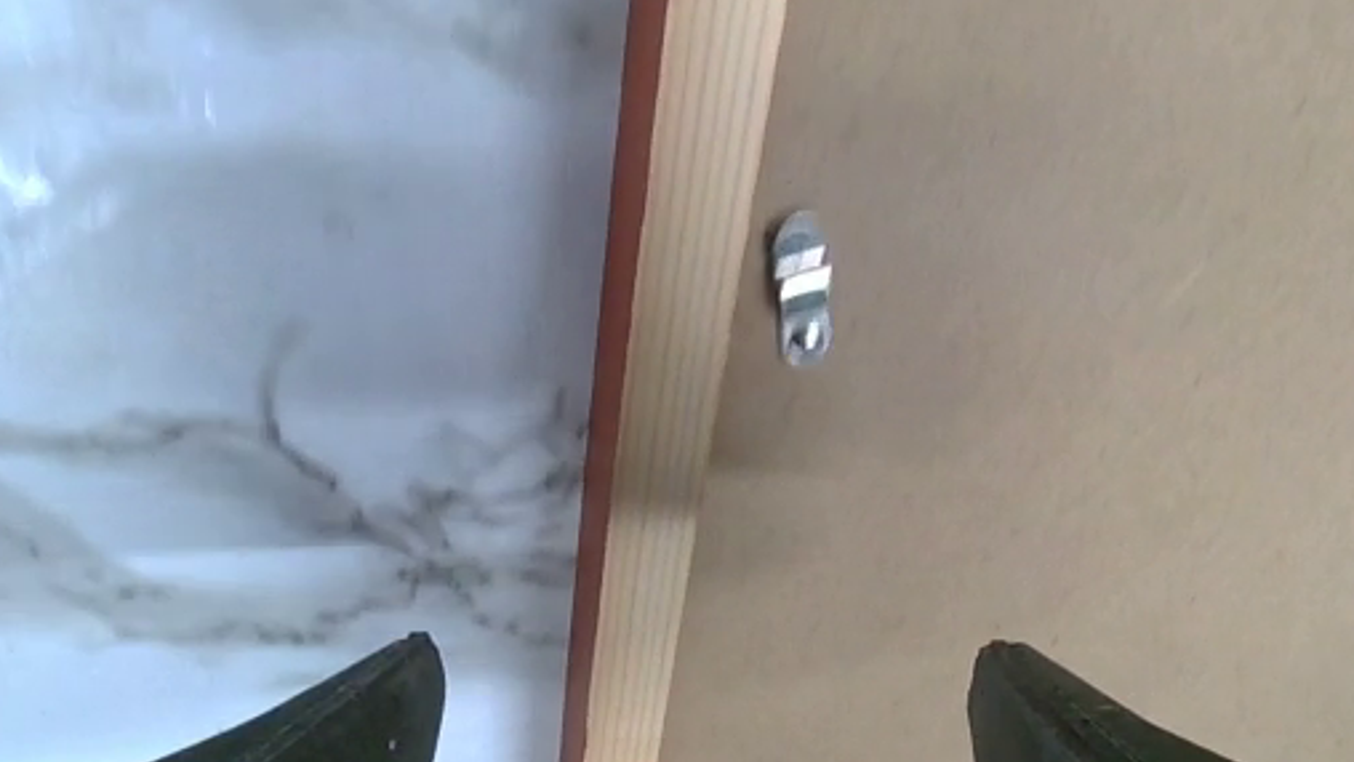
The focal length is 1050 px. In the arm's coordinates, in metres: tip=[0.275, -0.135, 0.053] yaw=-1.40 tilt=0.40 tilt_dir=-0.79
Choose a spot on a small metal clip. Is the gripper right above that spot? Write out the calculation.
Small metal clip: pixel (798, 243)
Going straight down, the gripper lands at: (667, 570)
Gap right in the picture ≈ 0.026 m
Gap up in the picture ≈ 0.046 m
Picture right, in the arm's axes = (cos(yaw), sin(yaw)) = (cos(-1.40), sin(-1.40)) = (0.170, -0.985)
Picture up, in the arm's axes = (-sin(yaw), cos(yaw)) = (0.985, 0.170)
Move = gap right × picture right + gap up × picture up = 0.026 × (0.170, -0.985) + 0.046 × (0.985, 0.170) = (0.050, -0.018) m
New position = tip + move = (0.275, -0.135) + (0.050, -0.018) = (0.325, -0.153) m
Distance to move = √(0.050² + (-0.018)²) = 0.053 m
Lined up (within 0.02 m)? 0.053 ≥ 0.02, so no
